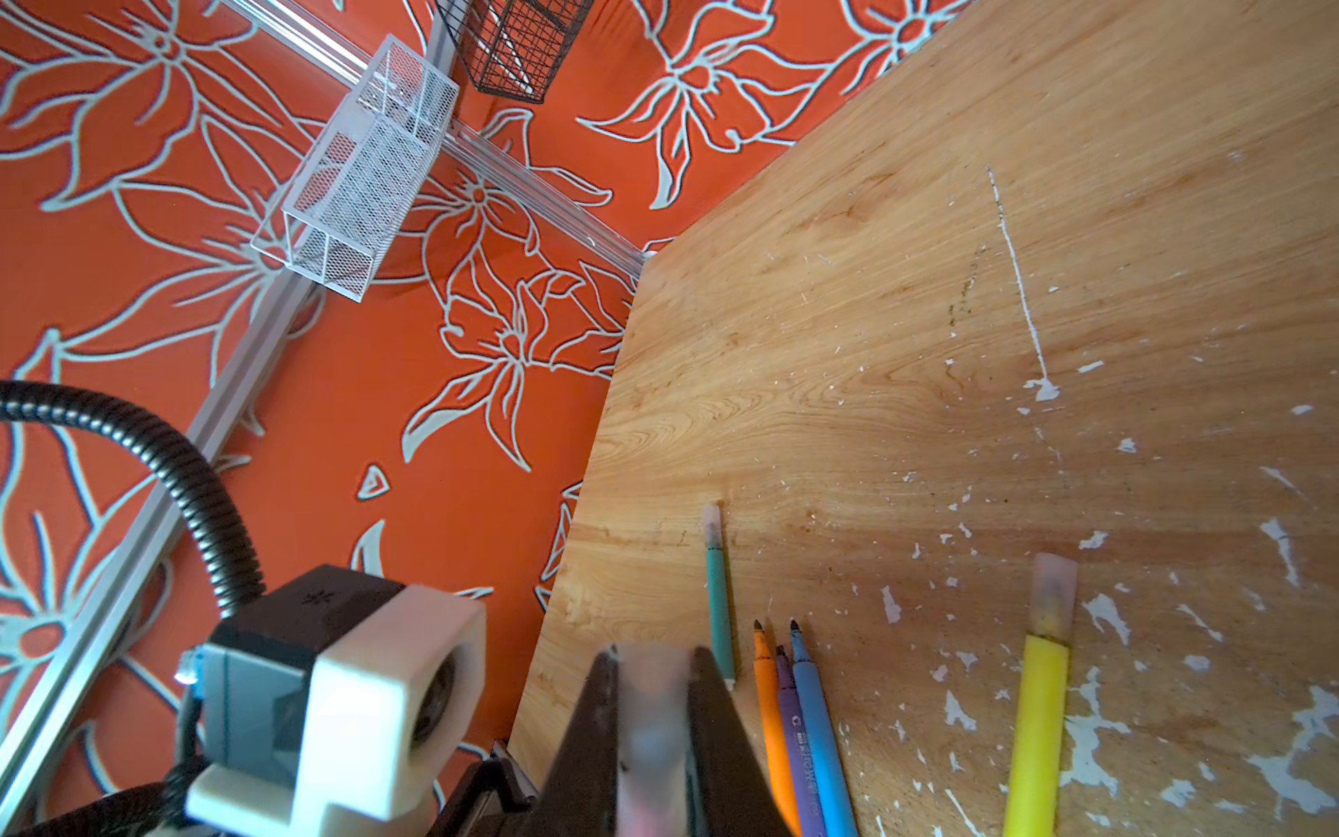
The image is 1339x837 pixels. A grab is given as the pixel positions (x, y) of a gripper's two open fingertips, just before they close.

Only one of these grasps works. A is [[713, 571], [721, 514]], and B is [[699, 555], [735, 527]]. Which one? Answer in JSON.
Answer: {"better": "B", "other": "finger_hits_object"}

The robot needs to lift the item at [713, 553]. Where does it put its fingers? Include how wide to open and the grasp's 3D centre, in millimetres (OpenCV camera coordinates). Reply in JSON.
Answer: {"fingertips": [[704, 603], [746, 590]], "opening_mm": 49, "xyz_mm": [56, 146, 381]}

